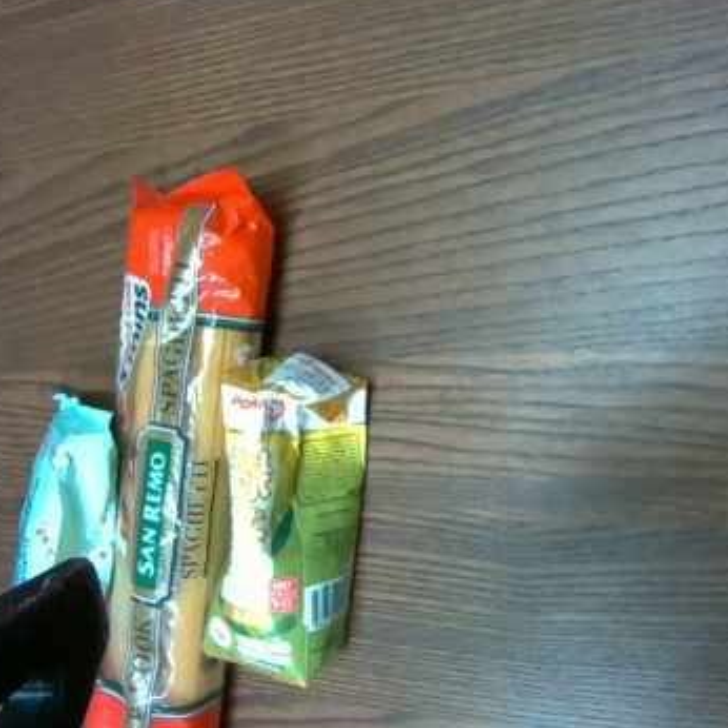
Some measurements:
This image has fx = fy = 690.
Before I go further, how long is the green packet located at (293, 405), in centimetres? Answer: Approx. 13.7 cm
